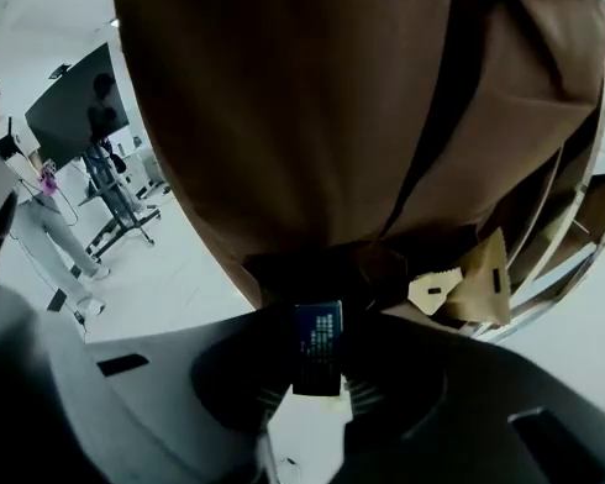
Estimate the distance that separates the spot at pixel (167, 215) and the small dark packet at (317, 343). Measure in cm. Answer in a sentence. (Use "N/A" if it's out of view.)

The Euclidean distance from the spot at pixel (167, 215) to the small dark packet at (317, 343) measures 265.0 cm.

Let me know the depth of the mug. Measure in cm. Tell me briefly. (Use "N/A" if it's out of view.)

N/A

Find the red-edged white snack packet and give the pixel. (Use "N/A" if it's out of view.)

N/A

